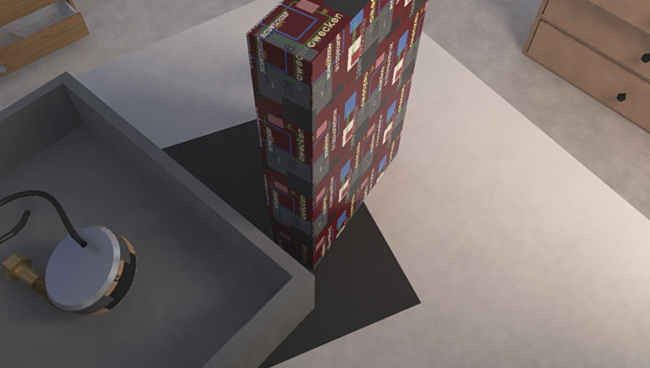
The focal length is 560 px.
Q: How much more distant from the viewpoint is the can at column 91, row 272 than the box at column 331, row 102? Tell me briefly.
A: Depth difference is 0.106 m.
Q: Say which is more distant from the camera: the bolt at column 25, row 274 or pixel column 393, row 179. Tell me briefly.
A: The farther one is pixel column 393, row 179.
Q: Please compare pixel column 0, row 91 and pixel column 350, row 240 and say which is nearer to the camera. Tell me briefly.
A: It's pixel column 350, row 240.
